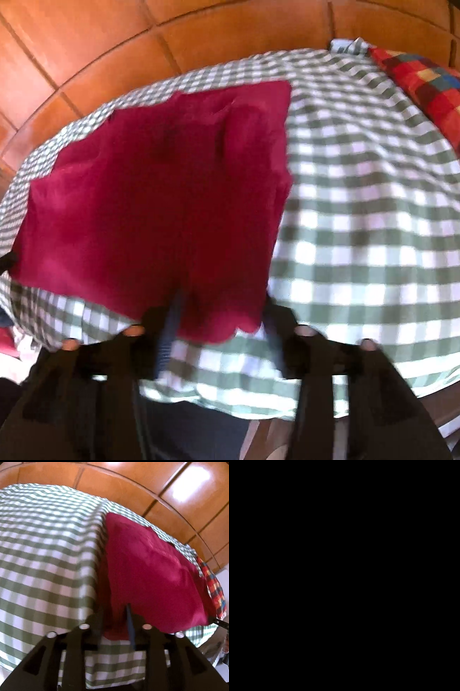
Operator: nearer the camera? the surface at column 60, row 298 or the surface at column 213, row 393
Answer in a sentence.
Robot: I'd say the surface at column 213, row 393.
Operator: Identify whichever of the surface at column 233, row 360 and the garment at column 157, row 198 lies farther from the camera. Answer in a sentence.
Robot: The garment at column 157, row 198 sits farther back.
Operator: Depth reading at the checked cloth at column 379, row 230 in metres? Tell me briefly.
Robot: Depth: 0.14 meters.
Operator: How far from the camera would you say the surface at column 83, row 259 is in metres? Tell me briefly.
Robot: Around 0.17 meters.
Operator: Which one is deeper in the image, the surface at column 317, row 340 or the surface at column 366, row 223? Answer in a sentence.
Robot: The surface at column 366, row 223 is the more distant one.
Operator: Length of the straight line joining the checked cloth at column 379, row 230 and the garment at column 157, row 198 in metres? Tell me briefly.
Robot: About 0.18 meters.
